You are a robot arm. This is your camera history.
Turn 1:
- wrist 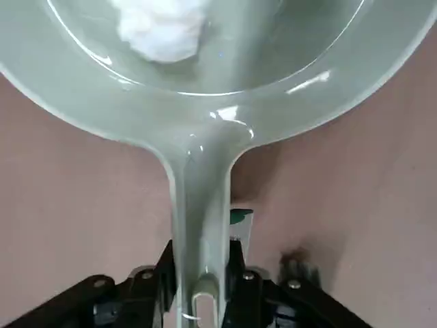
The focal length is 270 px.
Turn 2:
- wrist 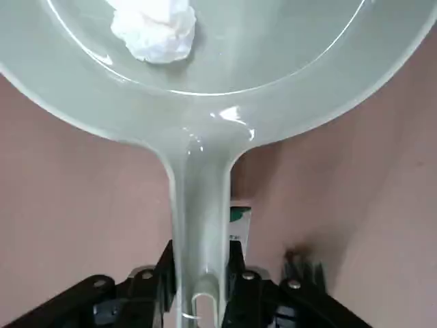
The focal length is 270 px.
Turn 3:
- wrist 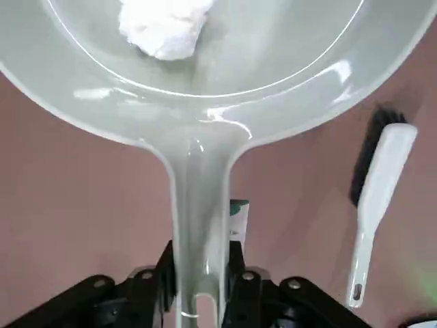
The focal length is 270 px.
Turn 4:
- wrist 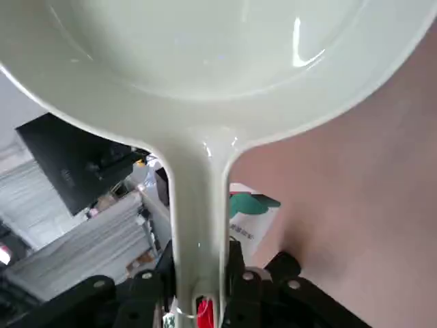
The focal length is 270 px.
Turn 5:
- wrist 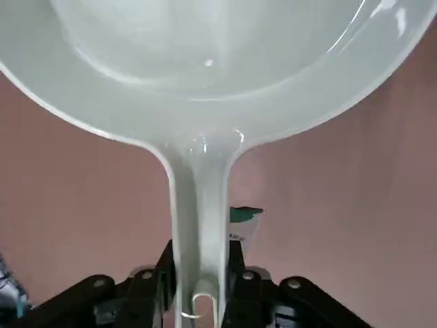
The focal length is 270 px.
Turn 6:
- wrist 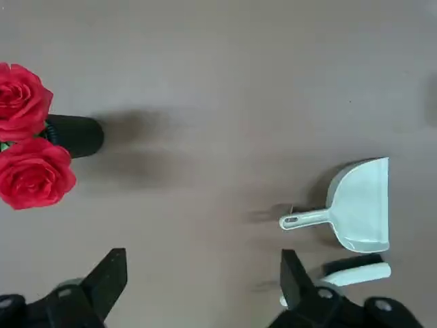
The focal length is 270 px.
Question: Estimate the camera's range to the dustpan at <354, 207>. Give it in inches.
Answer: Maybe 25.3 in.

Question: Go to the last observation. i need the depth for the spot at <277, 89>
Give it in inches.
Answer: It's roughly 24.7 in from the lens.

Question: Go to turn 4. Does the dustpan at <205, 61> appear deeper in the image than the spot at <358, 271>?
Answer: No

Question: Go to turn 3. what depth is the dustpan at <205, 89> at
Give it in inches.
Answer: Roughly 6.6 in from the viewpoint.

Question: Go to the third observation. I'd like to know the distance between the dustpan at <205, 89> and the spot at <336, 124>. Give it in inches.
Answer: Just about 10.6 in.

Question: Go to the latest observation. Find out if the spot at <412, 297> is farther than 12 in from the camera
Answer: Yes

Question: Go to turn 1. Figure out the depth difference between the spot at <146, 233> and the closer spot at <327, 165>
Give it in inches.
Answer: The spot at <146, 233> sits 1.3 in further back.

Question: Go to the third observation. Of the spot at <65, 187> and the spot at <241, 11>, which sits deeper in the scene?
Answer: The spot at <65, 187>, I'd say.

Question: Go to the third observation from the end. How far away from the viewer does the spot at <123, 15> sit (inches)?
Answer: 6.1 in.

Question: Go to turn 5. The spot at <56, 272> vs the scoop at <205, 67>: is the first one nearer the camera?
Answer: No

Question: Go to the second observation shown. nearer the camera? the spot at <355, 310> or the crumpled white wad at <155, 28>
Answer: The crumpled white wad at <155, 28> is the nearer one.

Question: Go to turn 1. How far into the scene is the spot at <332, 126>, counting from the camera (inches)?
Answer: 7.2 in from the camera.

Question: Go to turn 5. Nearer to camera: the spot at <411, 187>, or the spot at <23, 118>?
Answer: The spot at <411, 187> is the nearer one.

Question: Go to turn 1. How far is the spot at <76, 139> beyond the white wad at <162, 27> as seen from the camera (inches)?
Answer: By about 1.5 in.

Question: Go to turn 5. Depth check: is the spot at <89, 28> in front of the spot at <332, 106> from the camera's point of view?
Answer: No

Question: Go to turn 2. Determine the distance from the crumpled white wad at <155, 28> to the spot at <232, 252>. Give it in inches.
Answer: 5.4 in or so.

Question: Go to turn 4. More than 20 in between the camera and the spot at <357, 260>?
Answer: Yes

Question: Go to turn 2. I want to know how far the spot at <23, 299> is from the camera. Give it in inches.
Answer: The spot at <23, 299> sits about 10.8 in away.

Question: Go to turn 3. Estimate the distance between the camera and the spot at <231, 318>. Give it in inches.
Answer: It's 3.0 in away.

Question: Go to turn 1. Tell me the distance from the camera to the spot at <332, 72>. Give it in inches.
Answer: Depth: 5.8 in.

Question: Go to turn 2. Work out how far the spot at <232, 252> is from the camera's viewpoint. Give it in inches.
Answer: It's about 5.1 in away.

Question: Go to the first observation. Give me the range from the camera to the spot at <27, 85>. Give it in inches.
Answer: Around 4.8 in.

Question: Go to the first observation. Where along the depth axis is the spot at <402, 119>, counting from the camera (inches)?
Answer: Its depth is about 7.0 in.

